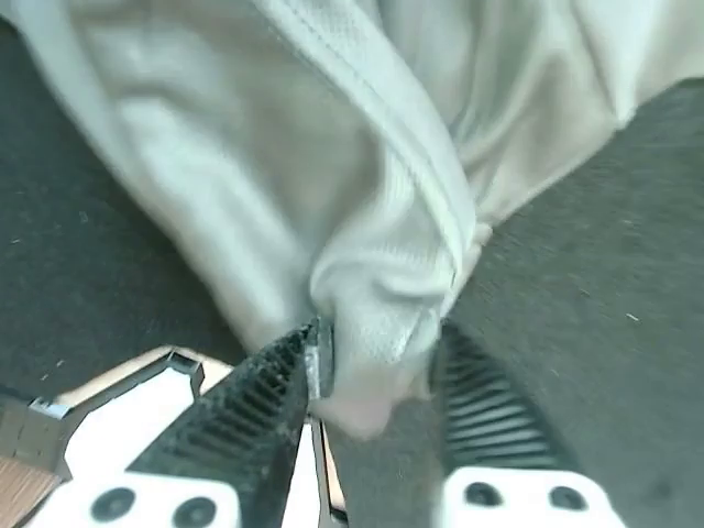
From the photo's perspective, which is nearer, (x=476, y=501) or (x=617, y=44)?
(x=476, y=501)

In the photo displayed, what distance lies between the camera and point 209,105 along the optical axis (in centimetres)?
15.8

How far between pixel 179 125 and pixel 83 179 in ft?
0.145

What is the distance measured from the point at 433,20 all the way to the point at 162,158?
0.095m

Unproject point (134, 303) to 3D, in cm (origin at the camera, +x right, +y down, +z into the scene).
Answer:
(-8.3, 1.8, 19.5)

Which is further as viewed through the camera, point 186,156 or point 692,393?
point 692,393

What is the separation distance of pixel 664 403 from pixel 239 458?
197 millimetres

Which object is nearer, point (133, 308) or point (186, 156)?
point (186, 156)

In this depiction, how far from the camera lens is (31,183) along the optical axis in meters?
0.177

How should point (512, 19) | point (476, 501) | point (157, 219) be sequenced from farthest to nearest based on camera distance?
point (157, 219)
point (512, 19)
point (476, 501)

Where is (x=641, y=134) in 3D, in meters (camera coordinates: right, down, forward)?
(0.098, -0.041, 0.166)

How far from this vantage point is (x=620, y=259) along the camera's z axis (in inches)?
7.29

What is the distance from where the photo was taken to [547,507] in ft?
0.253

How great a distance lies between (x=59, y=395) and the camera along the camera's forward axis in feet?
0.700

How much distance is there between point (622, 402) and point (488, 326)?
2.76 inches

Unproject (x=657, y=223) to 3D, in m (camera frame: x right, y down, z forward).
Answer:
(0.111, -0.012, 0.179)

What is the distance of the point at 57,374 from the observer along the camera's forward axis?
20.9cm

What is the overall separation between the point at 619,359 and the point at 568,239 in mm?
60

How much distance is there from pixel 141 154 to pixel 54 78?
36 mm

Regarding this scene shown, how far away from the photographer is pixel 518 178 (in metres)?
0.169

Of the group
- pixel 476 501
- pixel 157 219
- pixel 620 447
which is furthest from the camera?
pixel 620 447

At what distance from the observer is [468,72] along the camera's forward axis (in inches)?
6.07

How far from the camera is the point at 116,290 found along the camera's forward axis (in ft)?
0.634
